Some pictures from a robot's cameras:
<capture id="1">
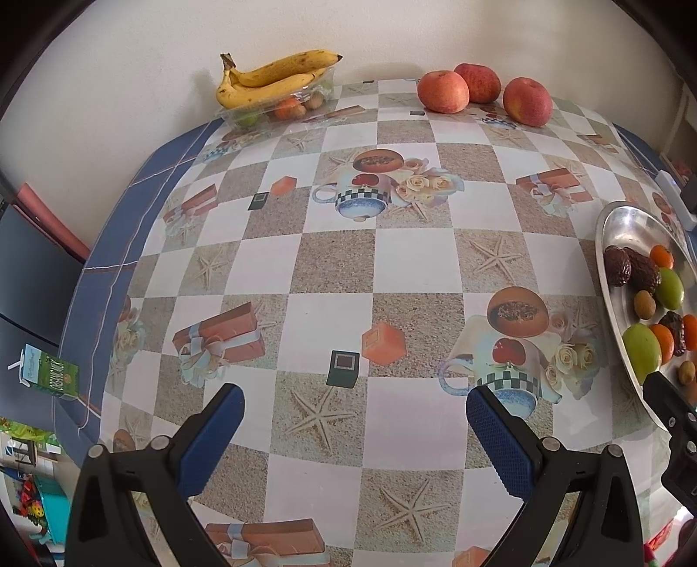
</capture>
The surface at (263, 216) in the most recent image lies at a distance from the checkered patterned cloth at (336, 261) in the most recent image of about 104 mm.
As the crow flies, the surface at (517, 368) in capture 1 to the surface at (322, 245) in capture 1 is 184 mm.
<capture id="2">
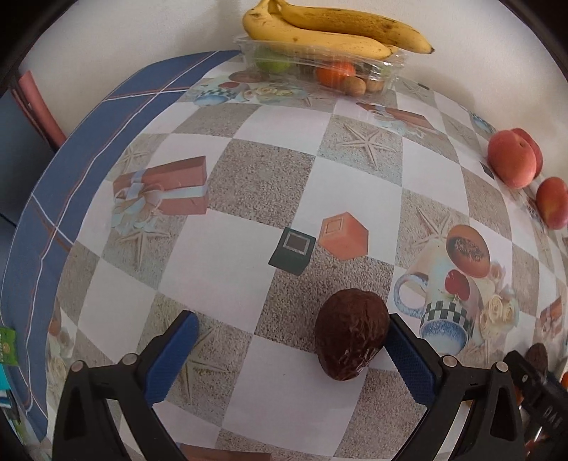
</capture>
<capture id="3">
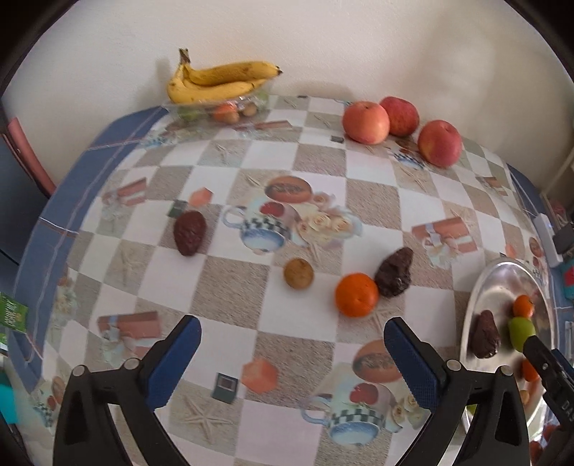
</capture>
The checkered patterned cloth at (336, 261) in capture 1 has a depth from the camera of 216 mm.
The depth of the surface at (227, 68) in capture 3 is 264 mm.
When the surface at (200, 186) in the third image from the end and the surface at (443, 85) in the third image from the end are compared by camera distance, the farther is the surface at (200, 186) in the third image from the end.
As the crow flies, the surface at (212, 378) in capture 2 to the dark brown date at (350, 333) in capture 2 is 78 mm.
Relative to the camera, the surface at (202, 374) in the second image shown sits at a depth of 101 mm.
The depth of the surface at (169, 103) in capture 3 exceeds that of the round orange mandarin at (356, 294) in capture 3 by 122 mm.
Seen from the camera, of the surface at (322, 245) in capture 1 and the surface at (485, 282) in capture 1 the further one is the surface at (322, 245) in capture 1.
